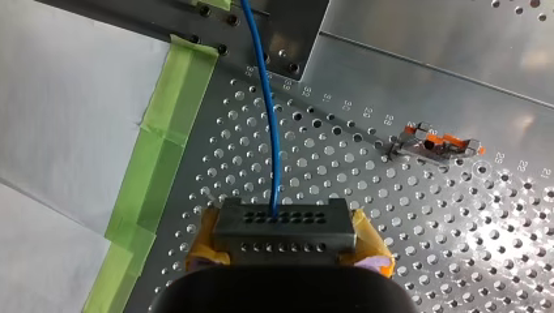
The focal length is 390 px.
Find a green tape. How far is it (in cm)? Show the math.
Position in the image: (166, 127)
Edge pixels: (126, 172), (171, 187)
Size in pixels = √((171 - 126)² + (187 - 172)²) = 47 px
True size ≈ 4.9 cm
Depth = focal length × true size / size in pixels = 390 × 4.9 / 47 = 40.7 cm
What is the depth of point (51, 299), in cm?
41.8
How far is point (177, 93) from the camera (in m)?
0.39
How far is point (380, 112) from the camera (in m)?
0.36
